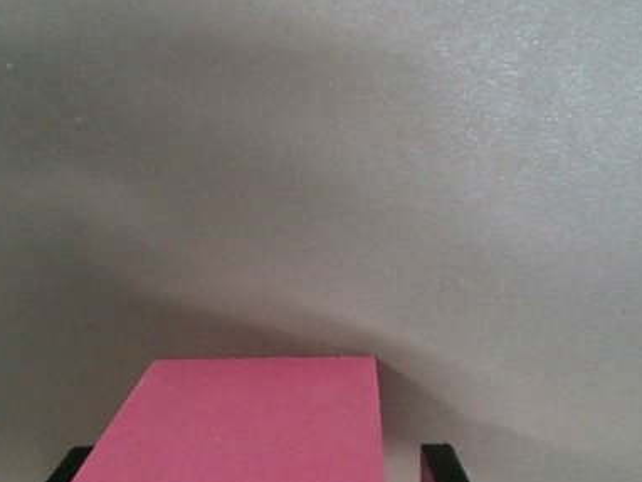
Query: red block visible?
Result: Yes
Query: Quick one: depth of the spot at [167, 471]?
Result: ~13 centimetres
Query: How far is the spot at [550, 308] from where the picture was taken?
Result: ~17 centimetres
